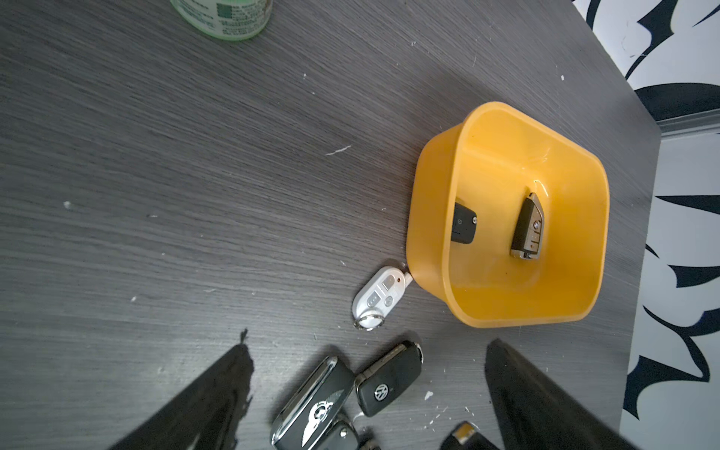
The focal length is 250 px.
wrist cam up-down from the tool axis to the black flip key seen at column 383, row 381	Down: 0.122 meters
the black flip key seen at column 383, row 381 side relative to gripper (left/right)	Right
tool tip to the black flip key seen at column 383, row 381 along axis	0.067 meters
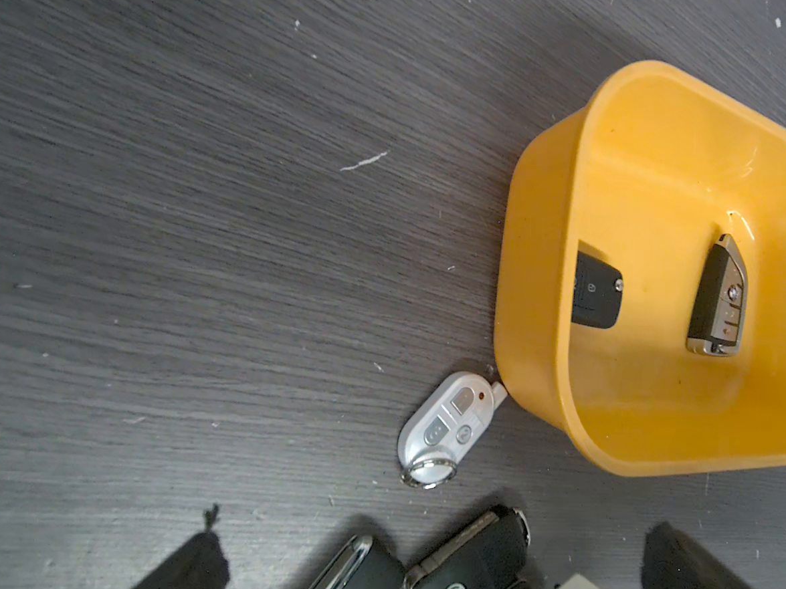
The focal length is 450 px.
wrist cam up-down from the tool axis to the black flip key seen at column 474, row 565	Down: 0.110 meters
the black flip key seen at column 474, row 565 side relative to gripper (left/right)	Right
tool tip to the black flip key seen at column 474, row 565 along axis	0.075 meters
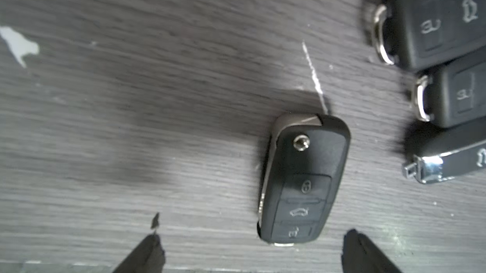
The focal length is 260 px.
wrist cam up-down from the tool axis to the black three-button car key seen at column 310, row 140	Up: 0.032 meters
the black three-button car key seen at column 310, row 140 side relative to gripper (left/right)	Right
tool tip to the black three-button car key seen at column 310, row 140 along axis	0.019 meters
